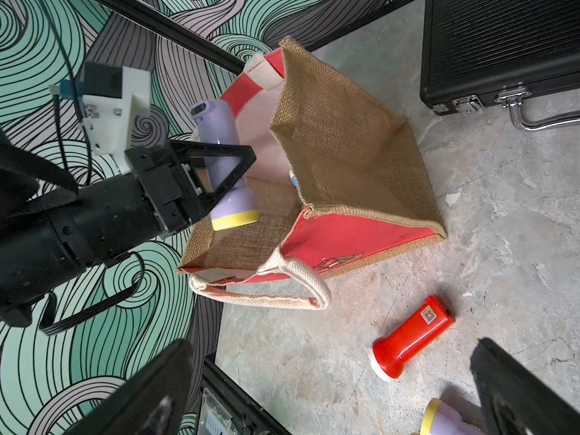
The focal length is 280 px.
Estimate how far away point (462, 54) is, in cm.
33.7
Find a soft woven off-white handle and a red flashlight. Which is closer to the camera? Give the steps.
Soft woven off-white handle: at (277, 264), depth ≈ 24.0 cm
Red flashlight: at (394, 349), depth ≈ 35.6 cm
Compare the depths: 24.0 < 35.6
Closer to the camera: soft woven off-white handle
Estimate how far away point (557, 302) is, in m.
0.285
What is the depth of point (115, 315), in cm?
59.4
